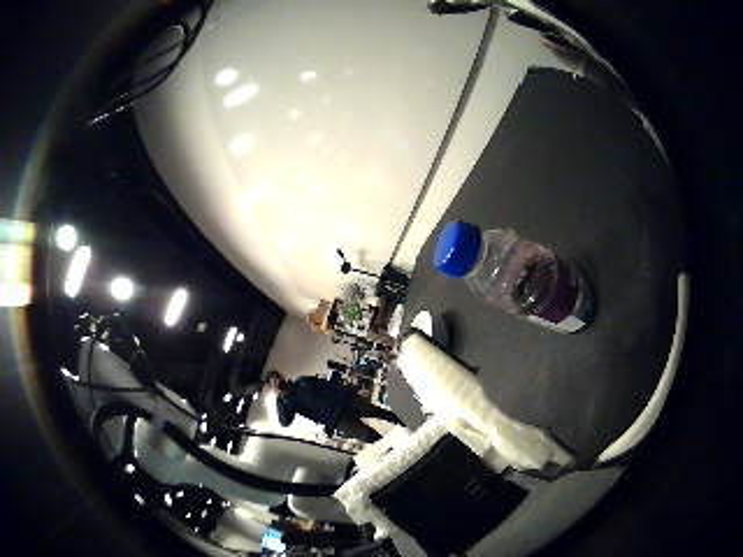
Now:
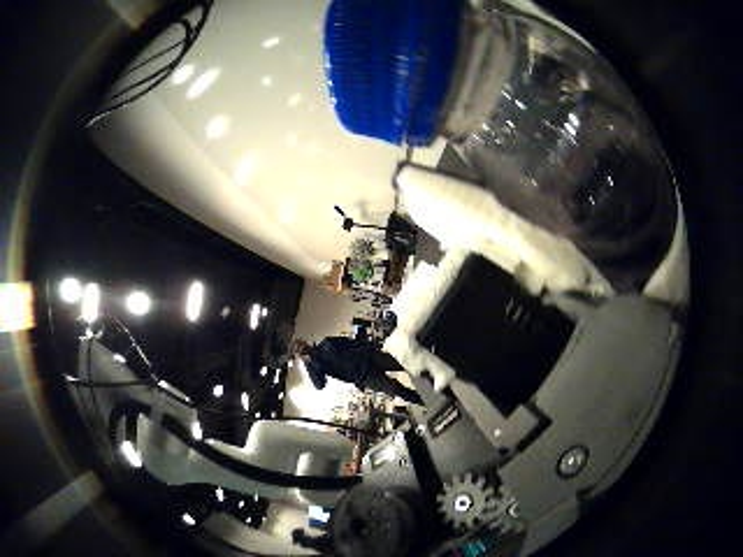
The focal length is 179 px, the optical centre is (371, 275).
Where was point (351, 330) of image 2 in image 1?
[326, 373]
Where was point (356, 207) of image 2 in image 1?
[355, 254]
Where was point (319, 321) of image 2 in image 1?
[294, 358]
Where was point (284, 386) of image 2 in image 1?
[245, 418]
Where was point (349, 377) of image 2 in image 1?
[320, 418]
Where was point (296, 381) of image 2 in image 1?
[258, 415]
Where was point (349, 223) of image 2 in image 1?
[347, 267]
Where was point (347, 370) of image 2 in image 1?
[319, 411]
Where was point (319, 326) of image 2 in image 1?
[294, 362]
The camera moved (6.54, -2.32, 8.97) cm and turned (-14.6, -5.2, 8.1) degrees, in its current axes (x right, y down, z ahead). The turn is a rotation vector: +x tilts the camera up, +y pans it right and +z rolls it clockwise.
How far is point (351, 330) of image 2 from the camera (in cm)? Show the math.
Same point in image 1: (326, 373)
Lens distortion: too large to triangulate
Depth ≈ 589.4 cm
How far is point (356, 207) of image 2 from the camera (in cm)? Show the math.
Same point in image 1: (355, 254)
Lens distortion: small
With the camera's turn undone = (355, 254) rotated by (14.6, 5.2, -8.1) degrees = (364, 207)
Shift in x = 364 - 356 = 8 px, too small to triangulate
Depth ≈ 131.6 cm
